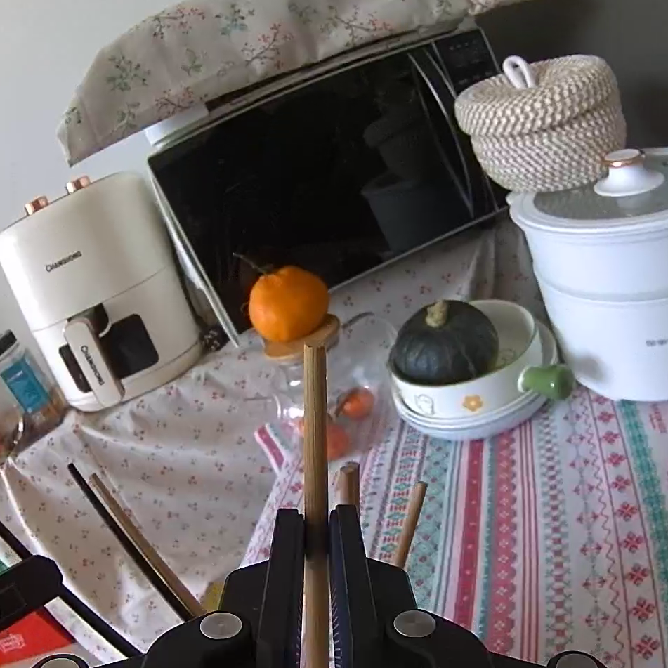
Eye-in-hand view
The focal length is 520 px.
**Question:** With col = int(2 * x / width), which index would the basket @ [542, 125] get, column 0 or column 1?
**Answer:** column 1

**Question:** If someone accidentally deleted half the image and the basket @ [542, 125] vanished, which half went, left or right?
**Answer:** right

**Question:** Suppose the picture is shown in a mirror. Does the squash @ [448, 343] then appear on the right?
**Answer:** no

